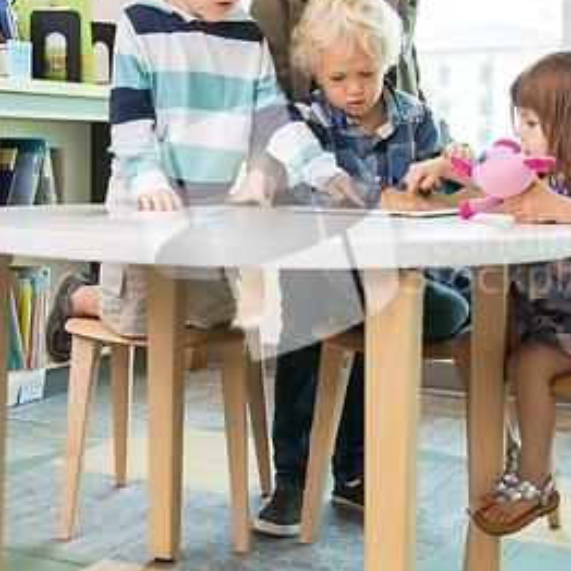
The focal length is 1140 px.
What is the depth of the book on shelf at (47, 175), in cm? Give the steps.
Endpoints: (47, 147), (47, 205)
Actual span: about 16.3 cm
Apparent span = 205 - 147 = 58 px
Distance = focal length * actual span / apparent span = 1140 * 16.3 / 58 = 320.4 cm
